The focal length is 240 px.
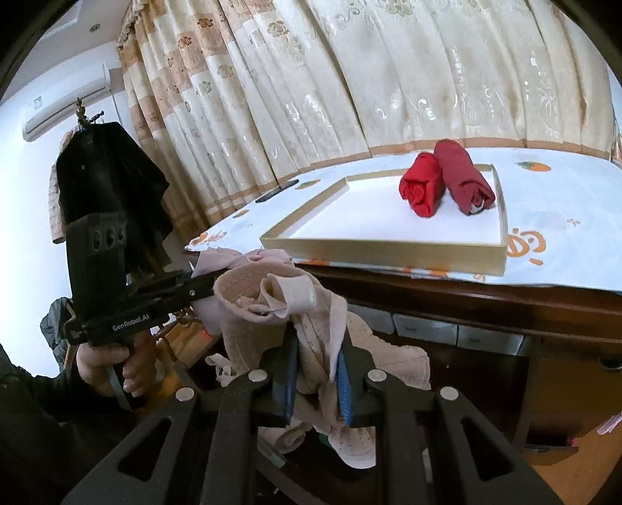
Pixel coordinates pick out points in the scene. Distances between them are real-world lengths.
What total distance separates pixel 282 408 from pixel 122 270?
0.226 metres

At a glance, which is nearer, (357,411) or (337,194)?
(357,411)

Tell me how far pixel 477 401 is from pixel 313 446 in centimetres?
20.4

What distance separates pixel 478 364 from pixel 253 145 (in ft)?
3.398

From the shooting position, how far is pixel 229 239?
514mm

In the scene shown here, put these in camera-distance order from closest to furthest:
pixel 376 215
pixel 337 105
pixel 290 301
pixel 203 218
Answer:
pixel 290 301 → pixel 376 215 → pixel 337 105 → pixel 203 218

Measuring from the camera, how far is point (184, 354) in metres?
1.364

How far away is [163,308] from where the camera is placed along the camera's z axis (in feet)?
0.486

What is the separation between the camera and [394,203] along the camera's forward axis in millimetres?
344

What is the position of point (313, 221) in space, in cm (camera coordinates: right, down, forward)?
(-0.1, -7.8, 39.9)

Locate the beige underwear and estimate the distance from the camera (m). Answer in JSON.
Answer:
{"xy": [315, 342], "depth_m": 0.101}

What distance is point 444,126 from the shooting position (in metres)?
0.517

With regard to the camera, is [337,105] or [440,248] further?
[337,105]

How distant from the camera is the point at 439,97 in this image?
46.5cm

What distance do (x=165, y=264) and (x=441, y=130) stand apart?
1629 millimetres

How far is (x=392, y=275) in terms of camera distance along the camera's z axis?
219 millimetres

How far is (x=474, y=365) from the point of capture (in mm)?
240

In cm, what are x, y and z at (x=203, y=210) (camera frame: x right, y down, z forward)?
(-76.0, -39.4, 148.3)
